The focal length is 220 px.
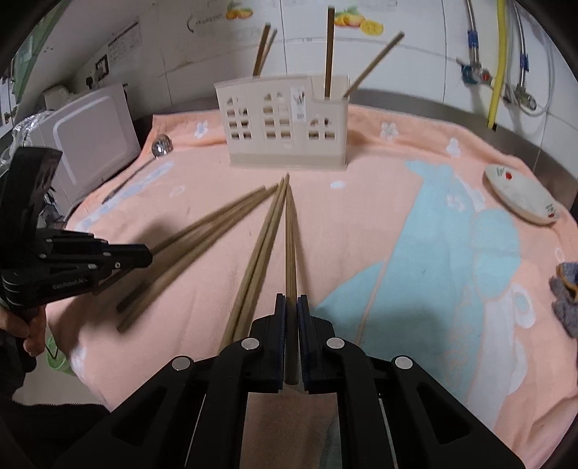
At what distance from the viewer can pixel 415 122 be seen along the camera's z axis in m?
0.329

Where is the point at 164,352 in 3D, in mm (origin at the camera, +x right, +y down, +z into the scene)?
(-92, 79, 133)

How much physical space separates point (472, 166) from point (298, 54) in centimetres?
41.8

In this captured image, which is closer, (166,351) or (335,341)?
(335,341)

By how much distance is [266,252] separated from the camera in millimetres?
197

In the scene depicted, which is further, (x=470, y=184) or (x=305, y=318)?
(x=470, y=184)

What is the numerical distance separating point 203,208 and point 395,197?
0.241 m

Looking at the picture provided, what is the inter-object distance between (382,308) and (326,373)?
0.100 meters

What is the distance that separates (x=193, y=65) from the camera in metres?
0.369

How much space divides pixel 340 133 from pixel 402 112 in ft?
0.620

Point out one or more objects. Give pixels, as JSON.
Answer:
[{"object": "white appliance", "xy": [90, 134]}]

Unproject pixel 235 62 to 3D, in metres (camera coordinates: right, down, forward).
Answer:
(-0.117, -0.406, 0.357)

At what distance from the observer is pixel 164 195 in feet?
0.999

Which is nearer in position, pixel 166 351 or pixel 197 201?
pixel 166 351

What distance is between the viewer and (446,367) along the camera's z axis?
10.7cm

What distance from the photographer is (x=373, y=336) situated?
0.135 m

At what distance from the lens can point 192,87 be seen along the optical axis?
415mm

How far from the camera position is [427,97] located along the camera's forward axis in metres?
0.309
